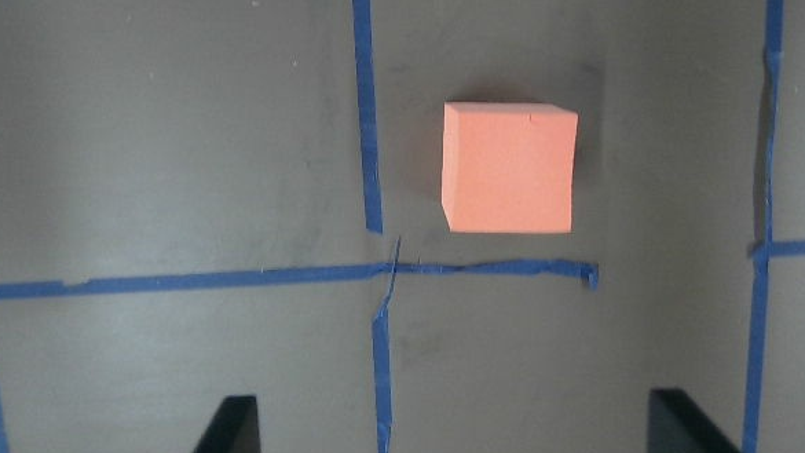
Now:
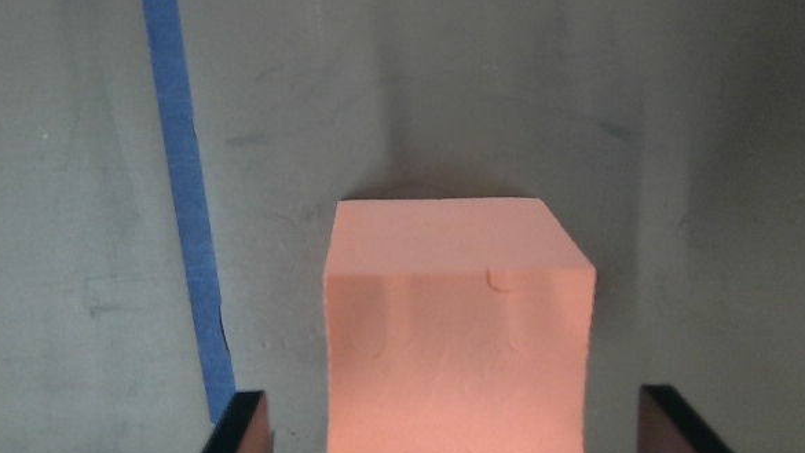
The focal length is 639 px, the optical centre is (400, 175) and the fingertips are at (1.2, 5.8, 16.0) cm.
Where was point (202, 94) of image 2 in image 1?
[378, 44]
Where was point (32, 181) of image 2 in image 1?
[285, 88]
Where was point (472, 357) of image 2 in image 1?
[517, 159]
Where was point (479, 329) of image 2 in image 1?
[521, 145]
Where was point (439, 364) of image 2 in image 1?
[503, 162]
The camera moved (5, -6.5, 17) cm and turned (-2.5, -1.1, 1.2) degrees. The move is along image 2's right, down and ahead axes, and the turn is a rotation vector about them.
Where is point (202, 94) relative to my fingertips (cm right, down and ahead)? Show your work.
Same point in image 1: (378, 44)
Lens distortion: small
Without the rotation = (378, 44) rotated by (2.5, 1.1, -1.2) degrees = (387, 15)
Shift in x = 387 − 202 = 185 px
Pixels from centre = 387 − 400 = -13 px
Depth = (focal length × move right − pixels from centre × move ahead) ÷ shift = (639 × 5 − (-13) × 17) ÷ 185 = (3195 − (-221)) ÷ 185 = 3416 ÷ 185 = 18.5 cm
Right of the camera = (x − centre x) × depth ÷ focal length = (202 − 400) × 18.5 ÷ 639 = -5.7 cm
Down from the camera = (y − centre y) × depth ÷ focal length = (94 − 175) × 18.5 ÷ 639 = -2.3 cm
From the fingertips = (right, down, depth) − fingertips = (-5.7, -2.3, 18.5) − (1.2, 5.8, 16.0) = (-6.9, -8.1, 2.5) cm
Is that point where the fingertips would close? no
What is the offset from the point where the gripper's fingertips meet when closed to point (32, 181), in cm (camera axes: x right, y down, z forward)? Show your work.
Same point in image 1: (285, 88)
Lens distortion: small
Without the rotation = (285, 88) rotated by (2.5, 1.1, -1.2) degrees = (295, 62)
Shift in x = 295 − 32 = 263 px
Pixels from centre = 295 − 400 = -105 px
Depth = (focal length × move right − pixels from centre × move ahead) ÷ shift = (639 × 5 − (-105) × 17) ÷ 263 = (3195 − (-1785)) ÷ 263 = 4980 ÷ 263 = 18.9 cm
Right of the camera = (x − centre x) × depth ÷ focal length = (32 − 400) × 18.9 ÷ 639 = -10.9 cm
Down from the camera = (y − centre y) × depth ÷ focal length = (181 − 175) × 18.9 ÷ 639 = 0.2 cm
From the fingertips = (right, down, depth) − fingertips = (-10.9, 0.2, 18.9) − (1.2, 5.8, 16.0) = (-12.1, -5.6, 2.9) cm
Is that point where the fingertips would close? no
